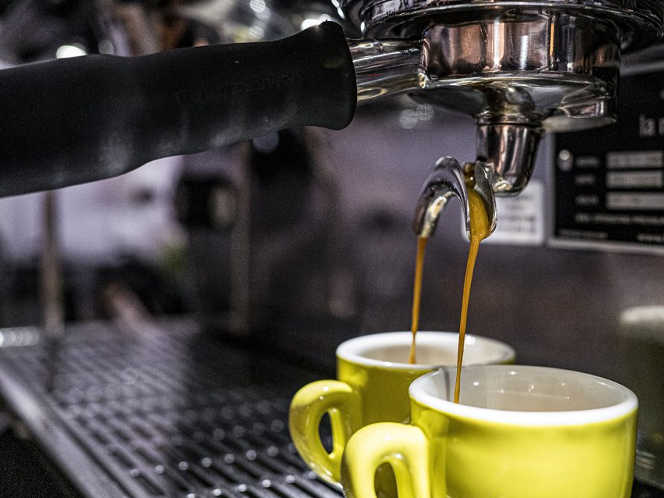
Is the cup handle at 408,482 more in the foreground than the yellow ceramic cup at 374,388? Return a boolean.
true
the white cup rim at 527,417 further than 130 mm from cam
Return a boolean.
true
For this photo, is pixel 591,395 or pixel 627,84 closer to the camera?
pixel 591,395
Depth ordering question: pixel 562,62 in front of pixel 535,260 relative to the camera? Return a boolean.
true
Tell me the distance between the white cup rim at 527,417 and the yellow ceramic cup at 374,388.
86 mm
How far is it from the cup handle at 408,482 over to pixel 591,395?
64 mm
